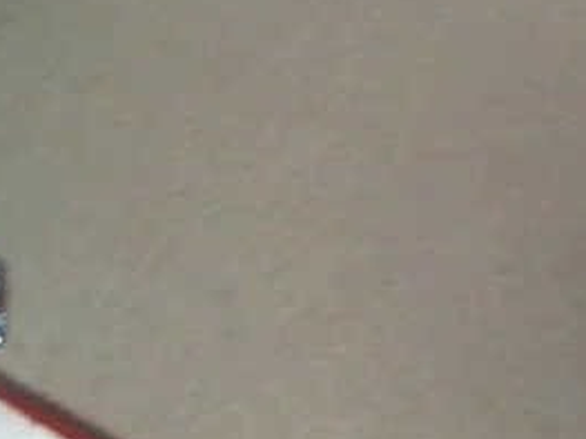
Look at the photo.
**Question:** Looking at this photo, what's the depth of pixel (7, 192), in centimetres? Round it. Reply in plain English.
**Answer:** From the viewpoint of this photo, pixel (7, 192) is 28 centimetres away.

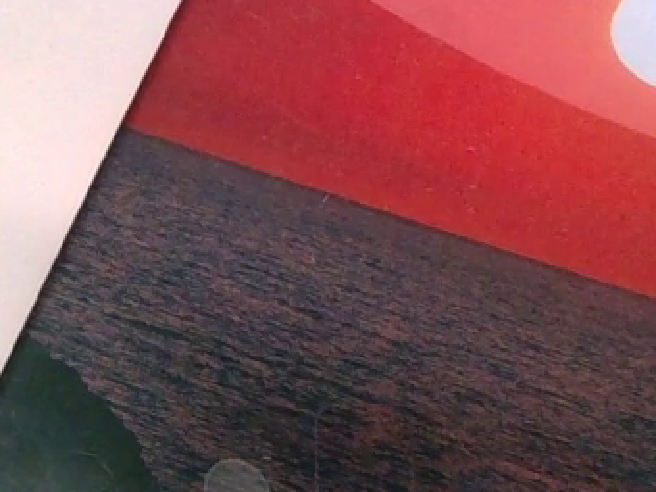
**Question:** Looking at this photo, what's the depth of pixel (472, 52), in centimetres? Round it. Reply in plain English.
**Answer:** From the viewpoint of this photo, pixel (472, 52) is 16 centimetres away.

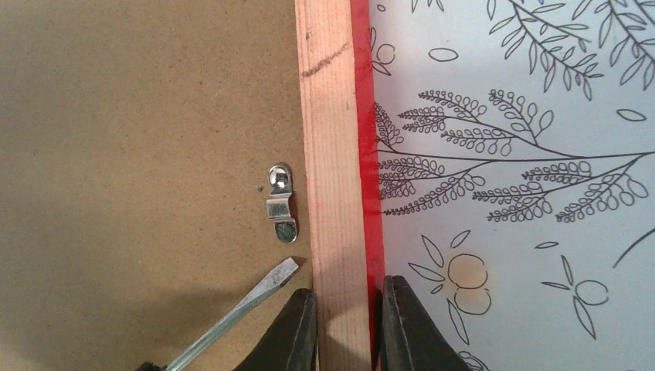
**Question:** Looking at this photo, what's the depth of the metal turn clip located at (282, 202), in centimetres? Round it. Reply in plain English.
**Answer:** From the viewpoint of this photo, the metal turn clip located at (282, 202) is 10 centimetres away.

